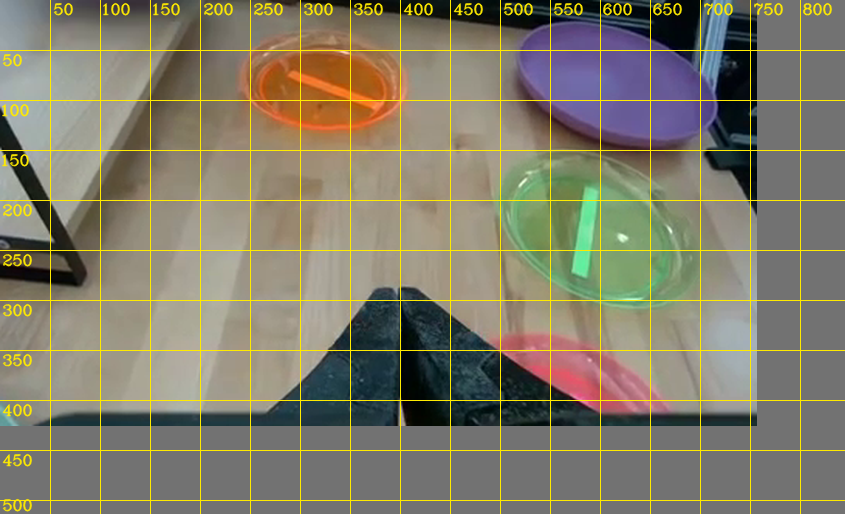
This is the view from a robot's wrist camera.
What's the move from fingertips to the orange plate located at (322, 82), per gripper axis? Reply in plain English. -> To get to the orange plate located at (322, 82): 39 millimeters left, 24 millimeters up and 415 millimeters forward.
